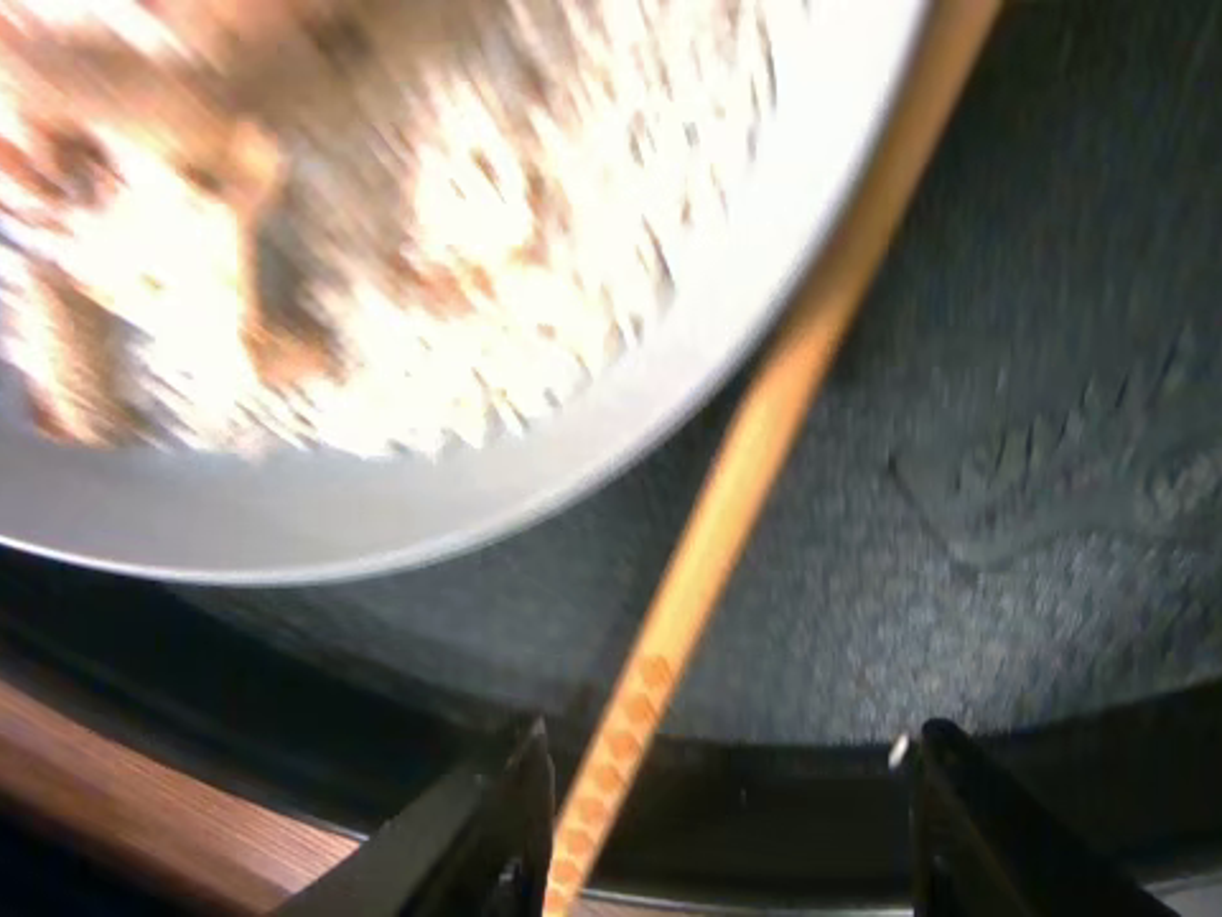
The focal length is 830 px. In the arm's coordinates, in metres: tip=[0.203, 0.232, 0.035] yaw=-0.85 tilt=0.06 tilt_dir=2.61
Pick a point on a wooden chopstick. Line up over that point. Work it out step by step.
Wooden chopstick: at (767, 421)
Going straight down, the gripper lands at: (733, 558)
Error right in the image ≈ 0.005 m
Error up in the image ≈ 0.028 m
Image right, in the arm's axes = (cos(yaw), sin(yaw)) = (cos(-0.85), sin(-0.85)) = (0.660, -0.751)
Image up, in the arm's axes = (-sin(yaw), cos(yaw)) = (0.751, 0.660)
Move = error right × image right + error up × image up = 0.005 × (0.660, -0.751) + 0.028 × (0.751, 0.660) = (0.024, 0.015) m
Target = tip + move = (0.203, 0.232) + (0.024, 0.015) = (0.227, 0.247) m
Distance to move = √(0.024² + 0.015²) = 0.028 m
Lined up before moving (within 0.02 m)? 0.028 ≥ 0.02, so no
